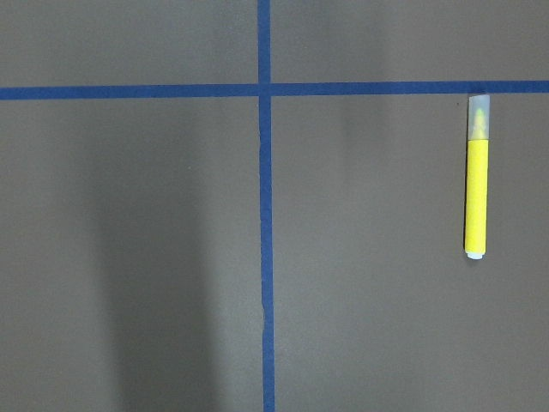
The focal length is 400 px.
Less than 700 millimetres from the camera: is that where pixel (199,40) is?
a. No b. Yes
Answer: b
Please tell me the depth of pixel (4,317) as seen from the camera.
a. 179 millimetres b. 341 millimetres c. 94 millimetres d. 649 millimetres
Answer: b
the depth at pixel (107,154)?
a. 231 millimetres b. 162 millimetres c. 328 millimetres
Answer: c
Roughly how far is pixel (409,209) from pixel (199,40) in the actual scene?
a. 411 millimetres b. 223 millimetres
Answer: b
